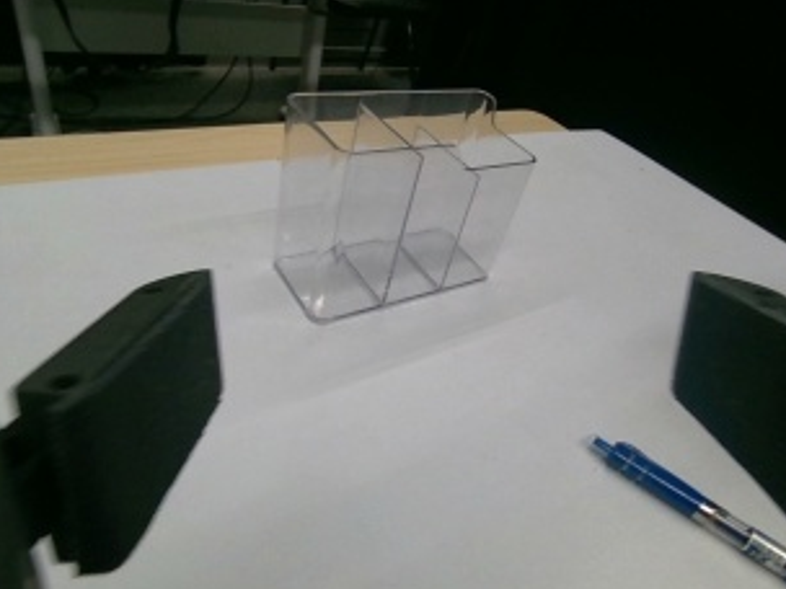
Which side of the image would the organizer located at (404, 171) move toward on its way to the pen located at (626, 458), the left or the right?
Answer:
Right.
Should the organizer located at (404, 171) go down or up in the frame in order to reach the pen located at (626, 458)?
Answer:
Down.
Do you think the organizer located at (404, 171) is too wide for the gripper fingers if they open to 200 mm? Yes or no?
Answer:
No.
